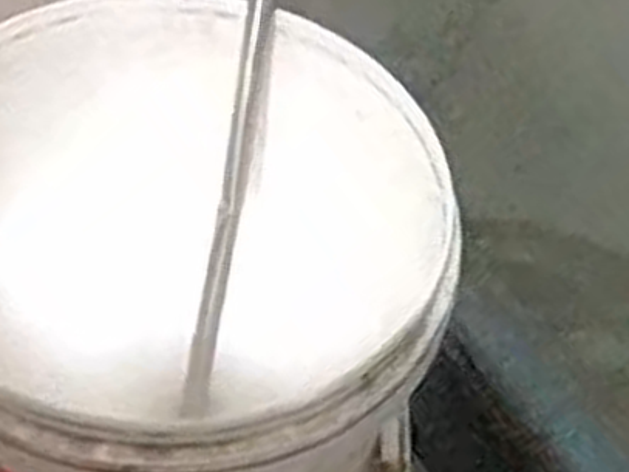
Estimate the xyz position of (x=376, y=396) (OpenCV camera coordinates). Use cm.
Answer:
(2.9, 7.6, 58.0)

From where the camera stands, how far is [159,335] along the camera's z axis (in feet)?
2.511

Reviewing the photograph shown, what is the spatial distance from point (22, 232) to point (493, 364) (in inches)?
11.99

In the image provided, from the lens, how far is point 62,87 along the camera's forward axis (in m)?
0.714

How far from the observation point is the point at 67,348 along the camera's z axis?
2.448ft

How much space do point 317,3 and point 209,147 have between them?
110mm

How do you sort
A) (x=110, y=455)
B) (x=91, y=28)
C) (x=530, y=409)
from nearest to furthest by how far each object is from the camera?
(x=110, y=455), (x=91, y=28), (x=530, y=409)

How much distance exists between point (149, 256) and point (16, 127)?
118 mm

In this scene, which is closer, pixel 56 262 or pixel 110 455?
pixel 110 455

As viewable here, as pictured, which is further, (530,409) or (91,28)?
(530,409)

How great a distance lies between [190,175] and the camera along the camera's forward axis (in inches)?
30.06

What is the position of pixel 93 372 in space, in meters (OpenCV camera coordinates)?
(-0.138, 0.085, 0.752)

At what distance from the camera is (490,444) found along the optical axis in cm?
80.7

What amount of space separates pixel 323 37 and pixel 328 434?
9.98 inches

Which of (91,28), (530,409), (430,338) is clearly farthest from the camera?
(530,409)

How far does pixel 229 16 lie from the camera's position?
742 mm

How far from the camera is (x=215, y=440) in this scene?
0.543 metres

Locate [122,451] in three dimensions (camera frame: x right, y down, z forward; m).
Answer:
(-0.085, 0.096, 0.536)

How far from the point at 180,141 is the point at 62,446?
10.59 inches

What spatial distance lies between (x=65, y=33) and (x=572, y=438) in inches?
15.45

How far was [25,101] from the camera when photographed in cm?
70.5

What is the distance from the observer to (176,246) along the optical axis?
767 mm

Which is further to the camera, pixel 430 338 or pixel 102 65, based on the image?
pixel 102 65
